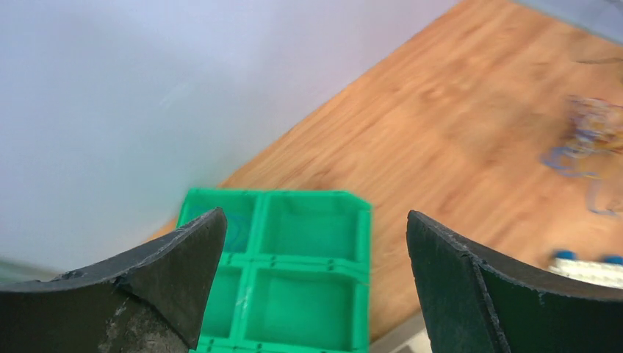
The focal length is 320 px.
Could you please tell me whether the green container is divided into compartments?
Yes, the green container is divided into compartments.
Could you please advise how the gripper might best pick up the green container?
Grip it gently by one of its rims or dividing walls, and keep it level as you lift.
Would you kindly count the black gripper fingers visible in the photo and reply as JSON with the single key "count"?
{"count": 2}
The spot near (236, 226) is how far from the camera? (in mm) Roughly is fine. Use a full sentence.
The spot near (236, 226) has a depth from the camera of 608 millimetres.
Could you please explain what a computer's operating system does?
An operating system manages a computer's hardware and lets other programs run on it.
